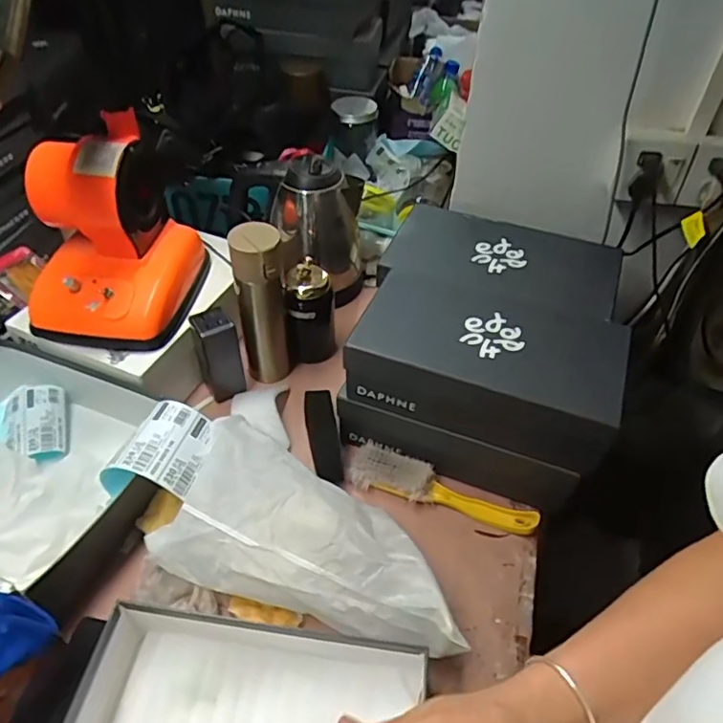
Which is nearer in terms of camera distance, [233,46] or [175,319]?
[175,319]

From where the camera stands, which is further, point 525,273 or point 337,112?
point 337,112

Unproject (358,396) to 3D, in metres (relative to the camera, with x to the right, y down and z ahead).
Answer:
(-0.004, 0.042, 0.689)

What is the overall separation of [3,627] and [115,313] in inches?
14.44

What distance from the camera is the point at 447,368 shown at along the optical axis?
23.93 inches

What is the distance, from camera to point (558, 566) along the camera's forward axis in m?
1.38

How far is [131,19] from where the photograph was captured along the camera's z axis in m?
1.00

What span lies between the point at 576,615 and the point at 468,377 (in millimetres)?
1081

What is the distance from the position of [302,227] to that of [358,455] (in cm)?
36.2

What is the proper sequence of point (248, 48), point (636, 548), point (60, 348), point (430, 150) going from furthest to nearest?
point (636, 548) > point (430, 150) > point (248, 48) > point (60, 348)

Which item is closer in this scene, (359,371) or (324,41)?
(359,371)

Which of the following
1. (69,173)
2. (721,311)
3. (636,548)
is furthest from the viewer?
(636,548)

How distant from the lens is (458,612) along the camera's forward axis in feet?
2.04

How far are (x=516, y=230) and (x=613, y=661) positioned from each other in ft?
1.91

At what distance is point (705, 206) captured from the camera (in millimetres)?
740

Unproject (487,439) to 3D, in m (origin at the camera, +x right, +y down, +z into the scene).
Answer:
(0.144, 0.089, 0.655)

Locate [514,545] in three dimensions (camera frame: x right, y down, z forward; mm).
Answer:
(180, 217, 673)

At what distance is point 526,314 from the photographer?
0.67m

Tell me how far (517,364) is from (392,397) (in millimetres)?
147

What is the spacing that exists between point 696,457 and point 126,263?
1.07 meters

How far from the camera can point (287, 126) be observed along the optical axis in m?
1.04

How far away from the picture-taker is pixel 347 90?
3.601ft

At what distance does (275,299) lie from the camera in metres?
0.76
